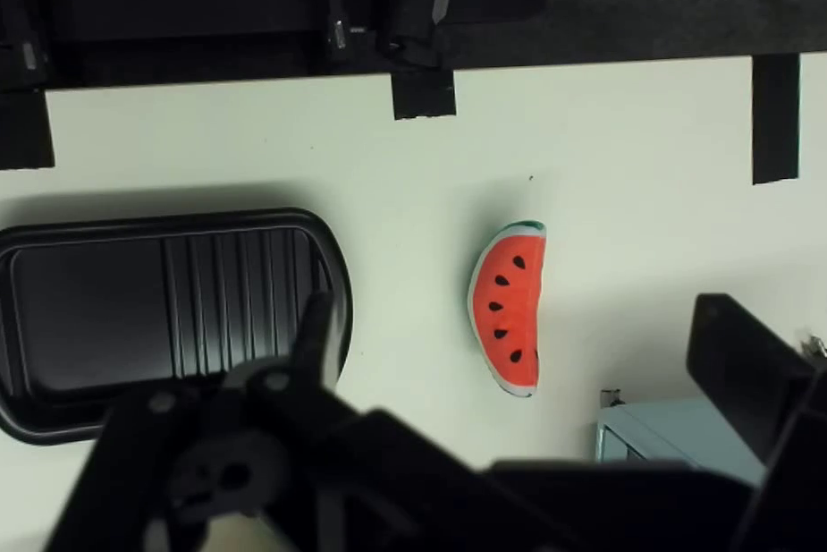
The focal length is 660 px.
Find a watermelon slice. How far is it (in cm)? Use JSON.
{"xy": [507, 273], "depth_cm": 49.5}
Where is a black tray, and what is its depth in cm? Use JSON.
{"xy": [113, 304], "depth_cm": 46.9}
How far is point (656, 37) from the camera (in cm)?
130.7
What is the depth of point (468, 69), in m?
0.524
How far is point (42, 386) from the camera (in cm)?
46.8
